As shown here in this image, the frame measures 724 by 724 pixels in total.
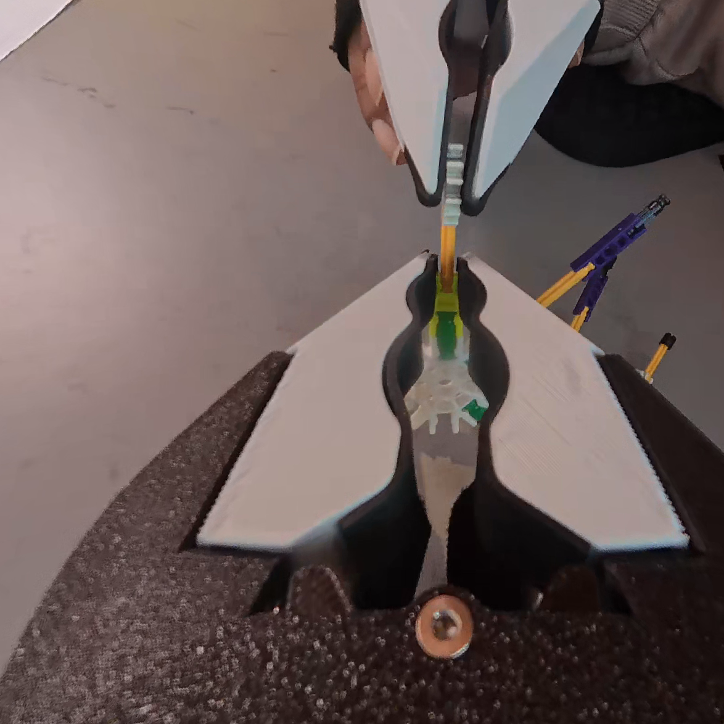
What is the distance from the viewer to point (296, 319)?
0.655 feet

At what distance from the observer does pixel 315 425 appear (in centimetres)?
8.5

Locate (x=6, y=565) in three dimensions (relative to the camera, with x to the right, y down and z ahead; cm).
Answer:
(-9.0, 5.2, 15.9)

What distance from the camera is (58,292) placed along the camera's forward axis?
0.641 feet

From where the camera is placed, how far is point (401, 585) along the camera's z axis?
162 millimetres

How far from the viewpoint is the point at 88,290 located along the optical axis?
196mm

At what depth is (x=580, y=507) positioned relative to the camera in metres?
0.07

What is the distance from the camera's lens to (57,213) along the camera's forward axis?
0.21 m

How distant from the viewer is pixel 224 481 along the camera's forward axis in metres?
0.08

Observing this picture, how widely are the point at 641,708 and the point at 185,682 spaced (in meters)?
0.04

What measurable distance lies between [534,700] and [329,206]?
0.682 ft

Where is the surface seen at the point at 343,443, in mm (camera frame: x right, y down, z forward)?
(-2, 12, 81)

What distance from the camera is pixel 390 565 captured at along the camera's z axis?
0.536ft

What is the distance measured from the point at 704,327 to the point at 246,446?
232 mm

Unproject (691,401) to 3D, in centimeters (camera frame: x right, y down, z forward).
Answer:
(14.7, 1.7, 19.9)

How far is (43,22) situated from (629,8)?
0.29 m
